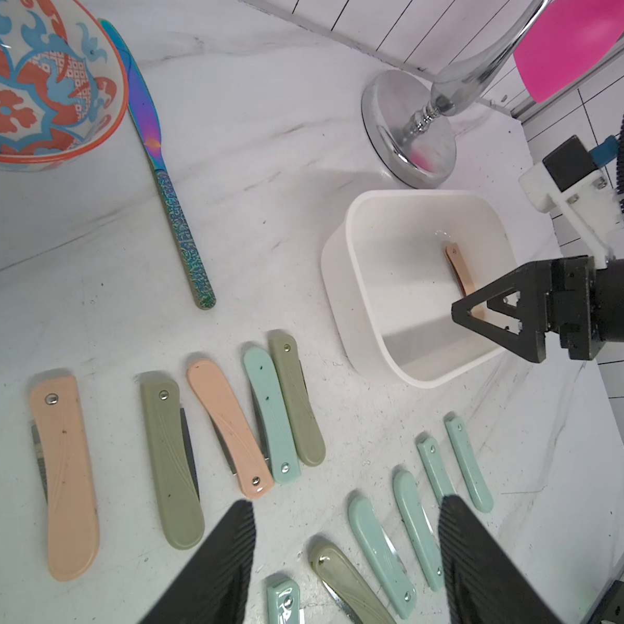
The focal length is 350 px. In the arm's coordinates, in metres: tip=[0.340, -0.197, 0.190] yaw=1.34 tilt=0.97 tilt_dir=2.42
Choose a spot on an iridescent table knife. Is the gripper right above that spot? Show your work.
Iridescent table knife: at (141, 105)
Spot straight below the gripper: (334, 512)
Gap right in the image ≈ -0.068 m
Gap up in the image ≈ 0.249 m
Image right, in the arm's axes = (cos(yaw), sin(yaw)) = (cos(1.34), sin(1.34)) = (0.229, 0.973)
Image up, in the arm's axes = (-sin(yaw), cos(yaw)) = (-0.973, 0.229)
Move = gap right × image right + gap up × image up = -0.068 × (0.229, 0.973) + 0.249 × (-0.973, 0.229) = (-0.258, -0.009) m
Target = tip + move = (0.340, -0.197) + (-0.258, -0.009) = (0.082, -0.206) m
Distance to move = √((-0.258)² + (-0.009)²) = 0.258 m
Lined up (within 0.02 m)? 0.258 ≥ 0.02, so no
